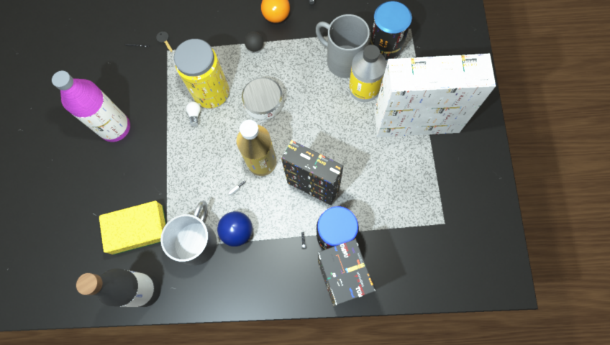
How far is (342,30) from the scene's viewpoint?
3.140 ft

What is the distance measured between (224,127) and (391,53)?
0.387 metres

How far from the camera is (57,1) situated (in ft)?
3.531

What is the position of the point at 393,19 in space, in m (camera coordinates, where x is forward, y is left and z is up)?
(0.906, -0.175, 0.301)

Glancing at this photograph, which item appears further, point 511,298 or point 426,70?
point 511,298

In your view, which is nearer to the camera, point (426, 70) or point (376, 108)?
point (426, 70)

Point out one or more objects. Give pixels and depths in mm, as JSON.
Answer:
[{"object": "bottle", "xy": [367, 74], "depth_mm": 875}, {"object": "mug", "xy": [189, 238], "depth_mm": 900}]

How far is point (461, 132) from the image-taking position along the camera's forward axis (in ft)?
3.122

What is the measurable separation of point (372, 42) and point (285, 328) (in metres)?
0.901

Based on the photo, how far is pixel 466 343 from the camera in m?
1.392

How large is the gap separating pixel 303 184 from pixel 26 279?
0.568 m

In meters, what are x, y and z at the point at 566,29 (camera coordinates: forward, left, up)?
(1.691, -0.959, 0.524)

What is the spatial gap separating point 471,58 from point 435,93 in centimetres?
8.3

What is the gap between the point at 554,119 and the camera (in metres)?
1.591

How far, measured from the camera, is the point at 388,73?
0.776 metres

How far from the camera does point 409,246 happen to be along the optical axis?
888 millimetres

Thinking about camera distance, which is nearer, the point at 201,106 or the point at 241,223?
the point at 241,223

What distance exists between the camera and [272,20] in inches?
39.85
